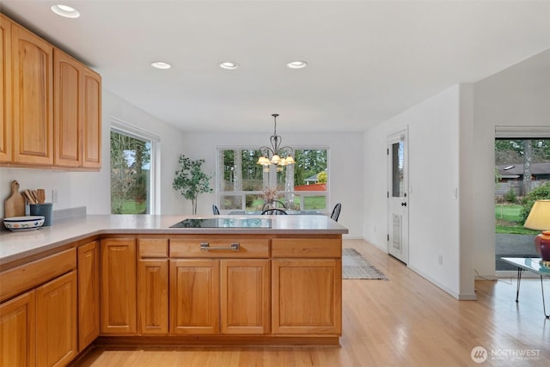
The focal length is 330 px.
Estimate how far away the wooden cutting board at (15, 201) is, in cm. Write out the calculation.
Edges: (14, 180), (14, 216)
True size ≈ 26.7 cm
Size in pixels = 216 - 180 = 36 px
Depth = focal length * true size / size in pixels = 330 * 26.7 / 36 = 244.8 cm
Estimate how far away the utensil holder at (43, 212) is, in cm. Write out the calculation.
Edges: (29, 214), (52, 214)
True size ≈ 17.6 cm
Size in pixels = 52 - 29 = 23 px
Depth = focal length * true size / size in pixels = 330 * 17.6 / 23 = 252.5 cm
